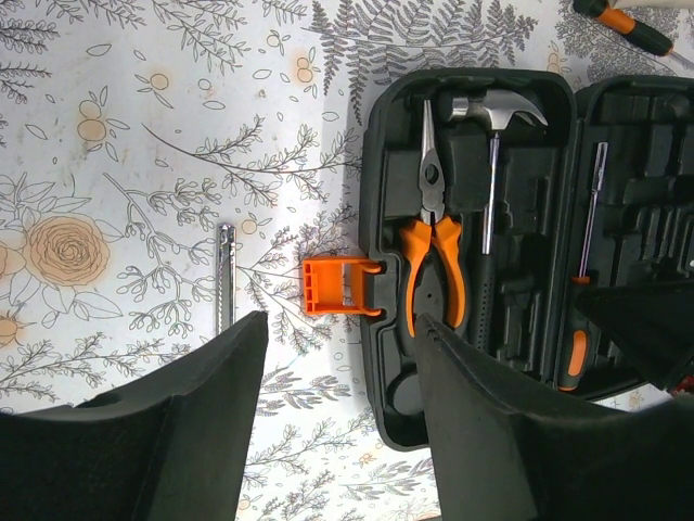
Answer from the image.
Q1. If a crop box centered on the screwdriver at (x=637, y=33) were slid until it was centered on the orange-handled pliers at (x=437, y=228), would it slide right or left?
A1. left

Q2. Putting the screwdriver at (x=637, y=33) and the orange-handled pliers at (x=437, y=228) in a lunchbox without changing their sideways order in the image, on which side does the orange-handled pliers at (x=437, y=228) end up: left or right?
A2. left

